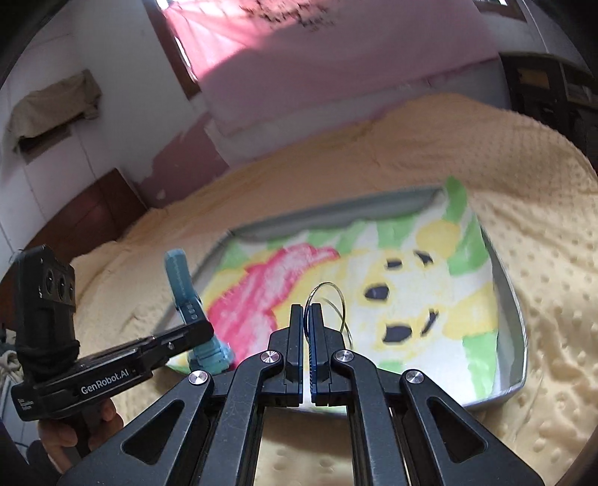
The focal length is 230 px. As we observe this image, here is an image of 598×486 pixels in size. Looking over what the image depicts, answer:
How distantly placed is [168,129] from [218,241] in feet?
3.73

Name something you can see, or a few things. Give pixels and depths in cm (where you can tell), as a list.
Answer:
- watch (183,283): 16.7 cm
- dark headboard (89,217)

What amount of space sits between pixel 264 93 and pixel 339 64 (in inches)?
13.62

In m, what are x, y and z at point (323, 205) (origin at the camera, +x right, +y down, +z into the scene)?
(0.031, -0.065, 0.312)

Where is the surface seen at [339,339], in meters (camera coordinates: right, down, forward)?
(0.017, 0.037, 0.093)

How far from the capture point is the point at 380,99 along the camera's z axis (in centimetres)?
72.5

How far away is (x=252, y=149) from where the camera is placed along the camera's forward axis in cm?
102.2

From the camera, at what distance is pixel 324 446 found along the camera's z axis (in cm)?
10.5

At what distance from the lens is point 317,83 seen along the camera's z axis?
2.432 ft

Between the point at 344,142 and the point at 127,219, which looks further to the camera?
the point at 127,219

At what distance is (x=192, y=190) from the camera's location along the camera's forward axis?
4.221 ft

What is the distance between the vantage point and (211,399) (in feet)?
0.20

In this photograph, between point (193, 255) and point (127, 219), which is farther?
point (127, 219)

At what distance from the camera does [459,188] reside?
200 millimetres

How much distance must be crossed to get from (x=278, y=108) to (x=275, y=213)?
1.979 feet

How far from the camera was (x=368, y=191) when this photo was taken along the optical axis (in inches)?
18.68

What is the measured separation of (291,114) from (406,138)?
21.92 inches

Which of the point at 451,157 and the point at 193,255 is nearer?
the point at 451,157
